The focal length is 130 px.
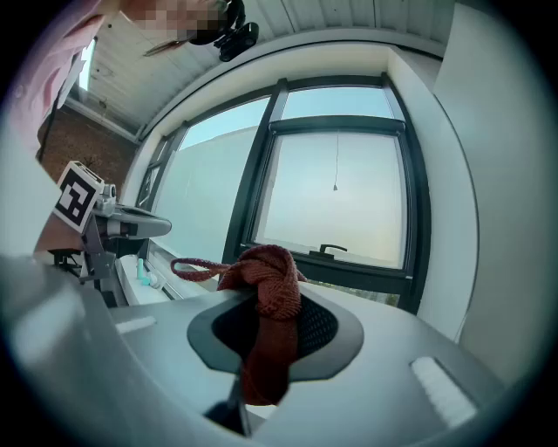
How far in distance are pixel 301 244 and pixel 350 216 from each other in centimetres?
29.2

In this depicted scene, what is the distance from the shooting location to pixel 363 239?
578 millimetres

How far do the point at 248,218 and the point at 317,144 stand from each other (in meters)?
0.64

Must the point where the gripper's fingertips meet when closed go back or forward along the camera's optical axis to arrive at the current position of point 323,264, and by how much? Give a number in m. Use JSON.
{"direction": "forward", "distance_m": 0.461}

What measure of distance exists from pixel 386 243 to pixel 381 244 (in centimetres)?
2.8

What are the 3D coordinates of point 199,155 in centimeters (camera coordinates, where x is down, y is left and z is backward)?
(-69.2, 86.3, -124.7)

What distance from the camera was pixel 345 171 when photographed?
0.67m

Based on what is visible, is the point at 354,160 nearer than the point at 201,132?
Yes

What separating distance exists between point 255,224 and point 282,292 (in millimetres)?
691

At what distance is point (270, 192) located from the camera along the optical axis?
0.81 meters

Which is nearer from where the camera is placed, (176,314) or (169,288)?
(176,314)

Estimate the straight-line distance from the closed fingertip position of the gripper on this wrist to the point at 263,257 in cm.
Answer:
2.8

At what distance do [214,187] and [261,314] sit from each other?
1.12 m

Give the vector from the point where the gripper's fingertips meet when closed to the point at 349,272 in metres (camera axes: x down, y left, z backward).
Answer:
(0.188, -0.325, -0.415)

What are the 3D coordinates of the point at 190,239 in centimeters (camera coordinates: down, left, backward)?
(18.3, 76.3, -102.6)

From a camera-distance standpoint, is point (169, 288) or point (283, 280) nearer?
point (283, 280)

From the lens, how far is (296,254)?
625 millimetres

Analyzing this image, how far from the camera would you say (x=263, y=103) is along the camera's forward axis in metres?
1.09

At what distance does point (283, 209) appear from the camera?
76.4 centimetres

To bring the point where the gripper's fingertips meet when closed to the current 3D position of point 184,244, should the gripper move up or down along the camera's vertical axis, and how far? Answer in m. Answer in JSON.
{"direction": "down", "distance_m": 0.187}

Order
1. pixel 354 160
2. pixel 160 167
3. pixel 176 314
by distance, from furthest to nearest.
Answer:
pixel 160 167 → pixel 354 160 → pixel 176 314

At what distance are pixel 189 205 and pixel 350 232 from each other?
1323 millimetres

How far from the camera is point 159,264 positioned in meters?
1.23

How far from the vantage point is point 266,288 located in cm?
8.2

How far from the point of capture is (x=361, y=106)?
68.8cm

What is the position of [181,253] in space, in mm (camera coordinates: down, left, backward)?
(325, 893, -1050)

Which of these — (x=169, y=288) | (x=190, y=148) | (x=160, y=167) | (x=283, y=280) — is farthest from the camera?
(x=160, y=167)
